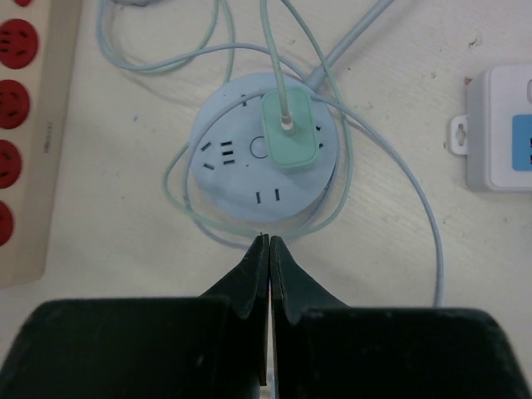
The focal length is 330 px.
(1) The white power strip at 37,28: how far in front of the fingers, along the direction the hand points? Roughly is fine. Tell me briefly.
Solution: The white power strip at 37,28: 0.17 meters.
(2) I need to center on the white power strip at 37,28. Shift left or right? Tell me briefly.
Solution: Confirmed: left.
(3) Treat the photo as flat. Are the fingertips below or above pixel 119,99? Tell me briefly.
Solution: The fingertips appear below pixel 119,99 in the photo.
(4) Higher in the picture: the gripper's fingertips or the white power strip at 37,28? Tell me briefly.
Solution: The white power strip at 37,28 is higher in the picture.
